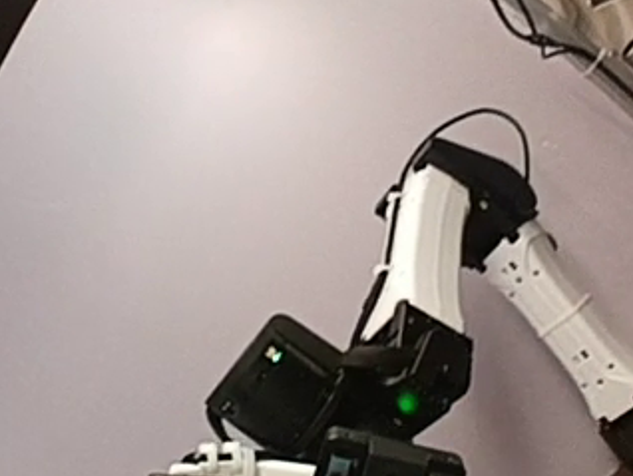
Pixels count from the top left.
Looking through the camera, the spot at pixel (227, 112) is about seventy-eight centimetres away.
The estimated distance from the spot at pixel (265, 202) to the spot at pixel (104, 341) is twenty-nine centimetres.
Measured from the camera, the spot at pixel (273, 425) is thirty-five centimetres away.
The range offset of the spot at pixel (8, 22) beyond the spot at pixel (426, 423) is two hundred thirty-nine centimetres.
The distance from the camera to the spot at pixel (26, 451) is ninety centimetres.
